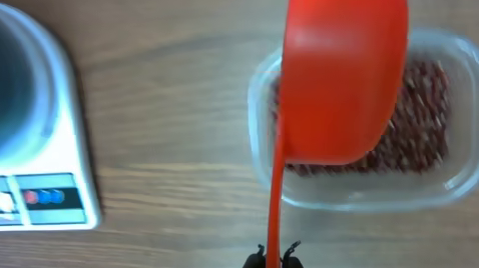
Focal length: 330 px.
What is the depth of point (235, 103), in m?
0.296
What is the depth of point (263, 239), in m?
0.317
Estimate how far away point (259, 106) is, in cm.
22.2
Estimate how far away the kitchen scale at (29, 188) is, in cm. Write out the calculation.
Physical size ~ 20.8 cm
Edge pixels: (32, 18), (32, 230)
Size in pixels = 230 - 18 = 212 px
Depth = focal length * physical size / size in pixels = 330 * 20.8 / 212 = 32.4 cm
